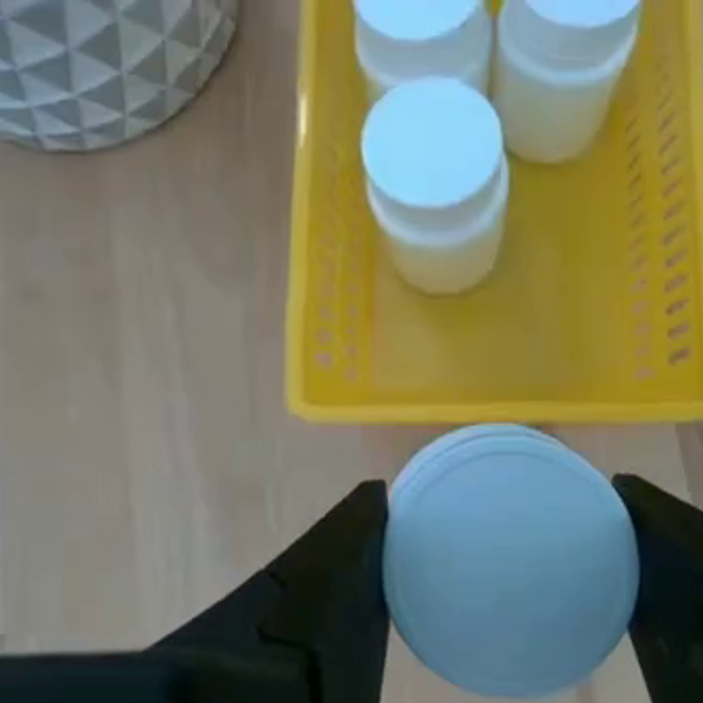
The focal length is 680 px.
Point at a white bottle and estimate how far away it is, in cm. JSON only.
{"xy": [566, 38], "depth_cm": 17.1}
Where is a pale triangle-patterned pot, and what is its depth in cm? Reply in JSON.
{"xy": [65, 74], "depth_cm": 20.6}
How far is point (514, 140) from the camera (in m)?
0.22
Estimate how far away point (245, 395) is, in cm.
23.6
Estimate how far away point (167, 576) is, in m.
0.23
